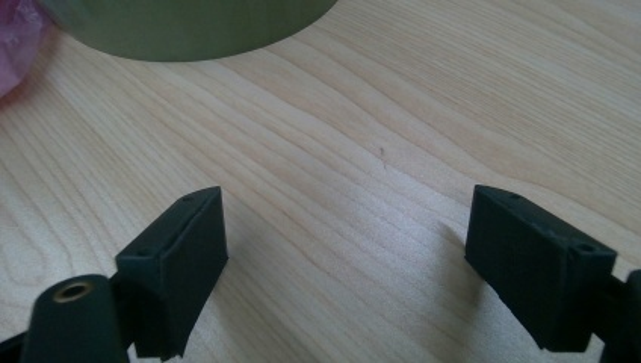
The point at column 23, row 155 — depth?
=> 0.119 meters
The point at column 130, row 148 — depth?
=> 0.121 meters
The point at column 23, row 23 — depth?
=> 0.138 meters
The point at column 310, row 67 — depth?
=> 0.142 meters
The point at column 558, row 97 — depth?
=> 0.135 meters
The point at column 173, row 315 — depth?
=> 0.062 meters
